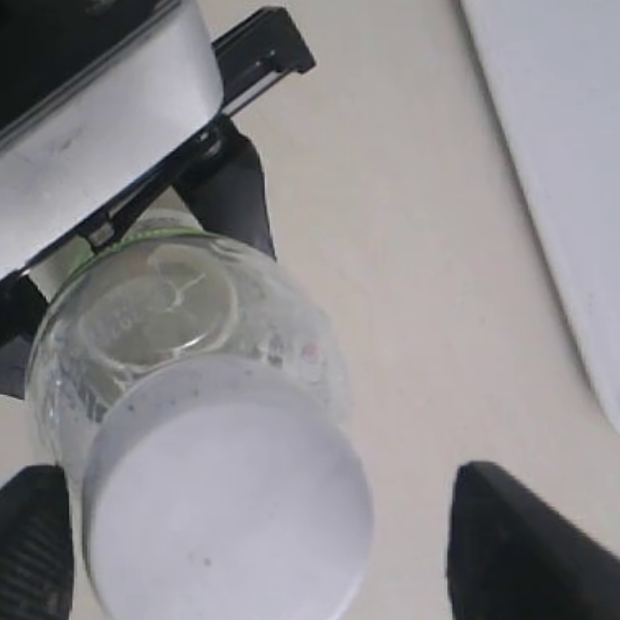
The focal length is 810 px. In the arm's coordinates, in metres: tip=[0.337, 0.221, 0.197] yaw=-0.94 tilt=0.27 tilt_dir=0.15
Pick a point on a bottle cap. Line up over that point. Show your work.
Bottle cap: at (229, 553)
Going straight down, the gripper lands at: (264, 524)
Error right in the image ≈ -0.007 m
Error up in the image ≈ 0.003 m
Image right, in the arm's axes = (cos(yaw), sin(yaw)) = (cos(-0.94), sin(-0.94)) = (0.590, -0.808)
Image up, in the arm's axes = (-sin(yaw), cos(yaw)) = (0.808, 0.590)
Move = error right × image right + error up × image up = -0.007 × (0.590, -0.808) + 0.003 × (0.808, 0.590) = (-0.002, 0.007) m
Goal = tip + move = (0.337, 0.221) + (-0.002, 0.007) = (0.335, 0.228) m
Distance to move = √((-0.002)² + 0.007²) = 0.007 m
Lined up before moving (within 0.02 m)? 0.007 < 0.02, so yes
